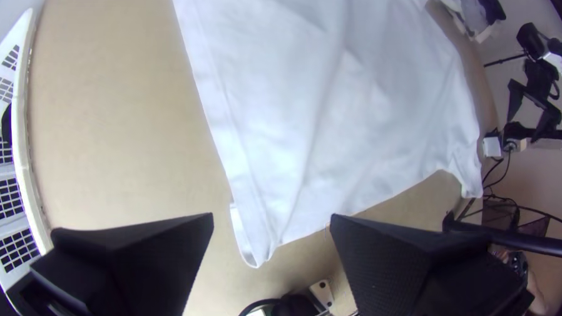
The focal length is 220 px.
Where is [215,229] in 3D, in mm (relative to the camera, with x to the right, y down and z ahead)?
(-68, 74, 208)

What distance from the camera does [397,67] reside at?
0.971ft

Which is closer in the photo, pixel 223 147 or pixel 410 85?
pixel 223 147

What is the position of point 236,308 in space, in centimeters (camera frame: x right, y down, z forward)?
(-5.1, 18.1, 21.0)

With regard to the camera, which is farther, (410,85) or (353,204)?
(410,85)

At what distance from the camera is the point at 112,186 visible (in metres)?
0.177

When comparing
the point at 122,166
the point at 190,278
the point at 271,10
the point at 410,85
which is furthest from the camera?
the point at 410,85

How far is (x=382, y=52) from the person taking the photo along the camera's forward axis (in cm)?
28.7

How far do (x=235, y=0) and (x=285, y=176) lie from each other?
0.233 metres

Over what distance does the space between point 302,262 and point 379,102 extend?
9.31 inches

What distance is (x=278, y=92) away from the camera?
0.233 metres

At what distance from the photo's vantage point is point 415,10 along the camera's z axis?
1.132 ft

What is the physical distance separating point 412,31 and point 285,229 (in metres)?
0.440

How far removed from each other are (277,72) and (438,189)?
344 mm

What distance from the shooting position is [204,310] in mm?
199

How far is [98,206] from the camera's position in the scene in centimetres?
17.0

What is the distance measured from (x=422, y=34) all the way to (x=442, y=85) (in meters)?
0.118

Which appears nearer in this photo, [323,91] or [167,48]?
[167,48]

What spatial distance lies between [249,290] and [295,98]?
0.229 m

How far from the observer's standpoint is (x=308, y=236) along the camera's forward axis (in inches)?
9.37

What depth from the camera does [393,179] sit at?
279 mm

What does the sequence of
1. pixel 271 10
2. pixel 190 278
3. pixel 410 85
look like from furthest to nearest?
pixel 410 85 > pixel 271 10 > pixel 190 278

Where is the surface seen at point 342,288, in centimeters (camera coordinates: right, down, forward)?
(8.8, 18.0, 25.2)
